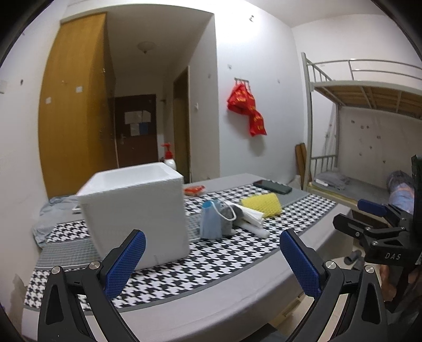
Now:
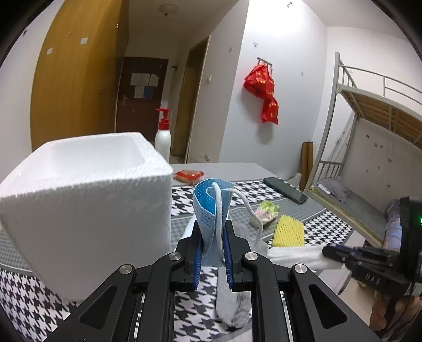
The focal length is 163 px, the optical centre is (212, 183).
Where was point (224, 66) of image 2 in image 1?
[207, 92]
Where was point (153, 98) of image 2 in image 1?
[149, 133]
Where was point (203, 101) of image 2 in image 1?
[195, 128]
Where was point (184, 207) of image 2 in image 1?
[193, 210]
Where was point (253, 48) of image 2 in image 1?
[228, 70]
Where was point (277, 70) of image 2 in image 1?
[254, 85]
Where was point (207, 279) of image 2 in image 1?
[214, 245]
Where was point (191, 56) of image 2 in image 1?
[176, 87]
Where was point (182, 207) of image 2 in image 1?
[191, 210]
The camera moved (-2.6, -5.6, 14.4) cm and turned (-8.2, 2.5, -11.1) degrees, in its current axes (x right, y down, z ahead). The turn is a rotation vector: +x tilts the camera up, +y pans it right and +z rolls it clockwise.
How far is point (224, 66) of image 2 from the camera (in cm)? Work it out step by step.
Match in image 1: (207, 92)
Lens distortion: too large to triangulate
Estimated depth ≈ 132.6 cm
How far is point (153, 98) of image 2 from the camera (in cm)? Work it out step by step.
Match in image 1: (149, 133)
Lens distortion: too large to triangulate
Estimated depth ≈ 319.4 cm
